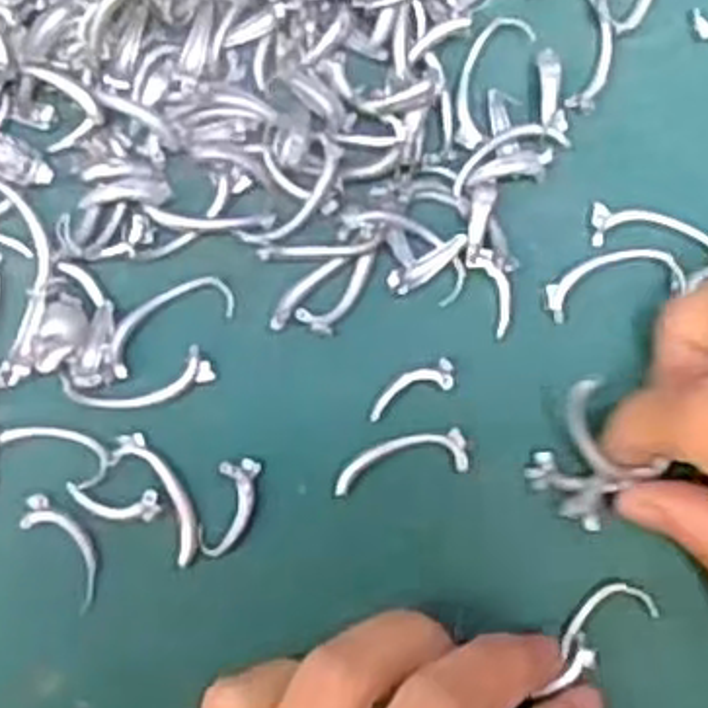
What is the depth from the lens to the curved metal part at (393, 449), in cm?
27.1
